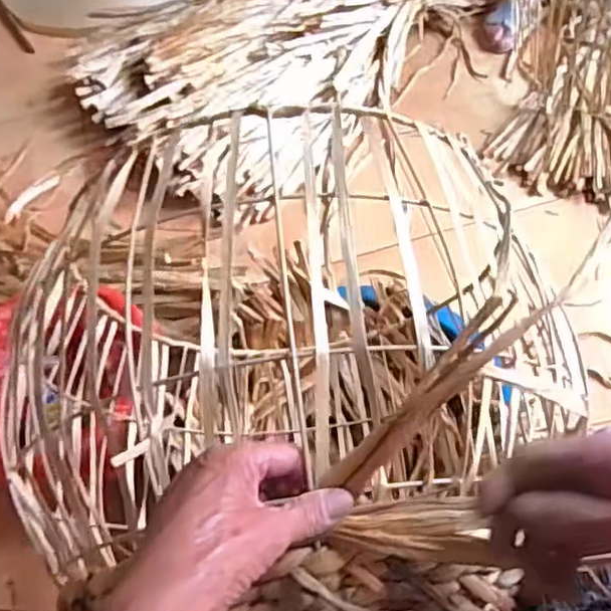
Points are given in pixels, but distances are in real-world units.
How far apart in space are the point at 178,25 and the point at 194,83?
192 millimetres

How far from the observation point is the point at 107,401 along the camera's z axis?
0.796m

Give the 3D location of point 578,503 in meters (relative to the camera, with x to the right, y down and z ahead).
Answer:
(0.144, 0.105, 0.320)

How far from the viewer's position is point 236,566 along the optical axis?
0.323 m

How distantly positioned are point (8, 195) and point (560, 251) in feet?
3.415

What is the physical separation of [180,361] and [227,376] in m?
0.069

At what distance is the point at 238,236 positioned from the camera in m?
1.189

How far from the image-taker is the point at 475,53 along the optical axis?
135.9 cm

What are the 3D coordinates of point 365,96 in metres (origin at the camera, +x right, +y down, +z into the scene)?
(0.128, -0.417, 1.293)

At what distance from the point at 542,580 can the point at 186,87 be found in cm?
108.8

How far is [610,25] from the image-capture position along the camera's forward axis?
3.862 ft

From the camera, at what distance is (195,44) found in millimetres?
1318

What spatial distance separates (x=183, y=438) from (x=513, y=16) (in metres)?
1.072

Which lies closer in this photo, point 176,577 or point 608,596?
point 176,577

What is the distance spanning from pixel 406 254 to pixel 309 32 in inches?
38.45

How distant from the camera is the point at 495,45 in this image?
4.429 feet

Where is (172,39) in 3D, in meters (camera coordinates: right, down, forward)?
(-0.253, -0.529, 1.349)

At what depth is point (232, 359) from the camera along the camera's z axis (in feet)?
3.050

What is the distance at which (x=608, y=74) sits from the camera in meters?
1.183
